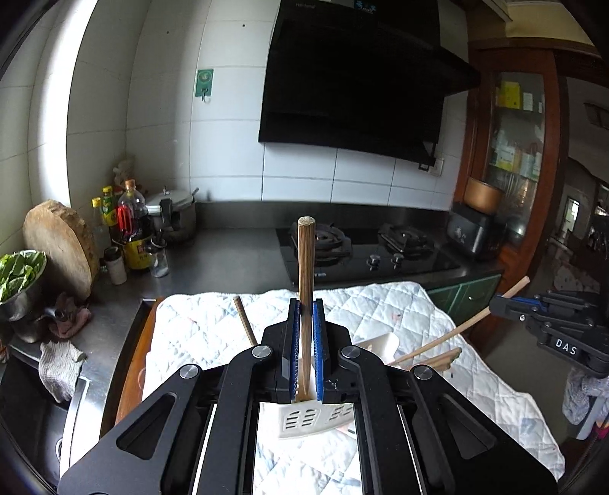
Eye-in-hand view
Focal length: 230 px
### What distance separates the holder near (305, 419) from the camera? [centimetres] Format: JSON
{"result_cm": 23.9}

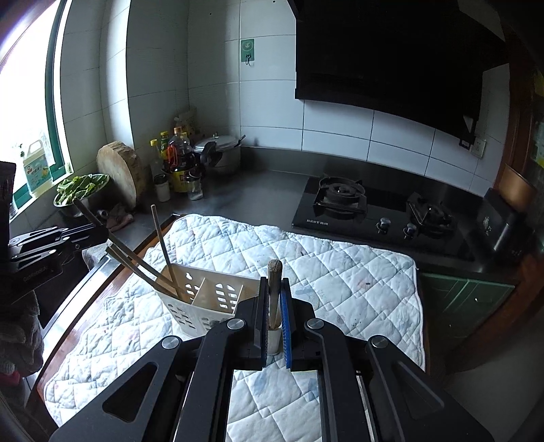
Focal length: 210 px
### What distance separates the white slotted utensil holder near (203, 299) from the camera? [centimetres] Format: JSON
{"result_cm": 30.2}

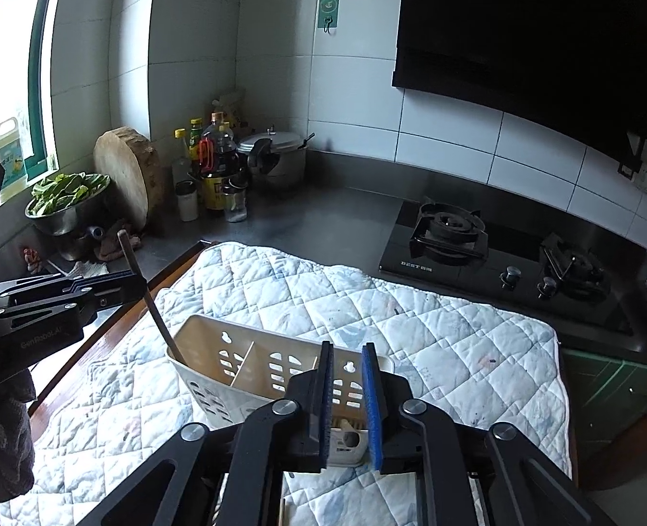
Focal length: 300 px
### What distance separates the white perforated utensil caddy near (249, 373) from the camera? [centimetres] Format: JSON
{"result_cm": 26.4}

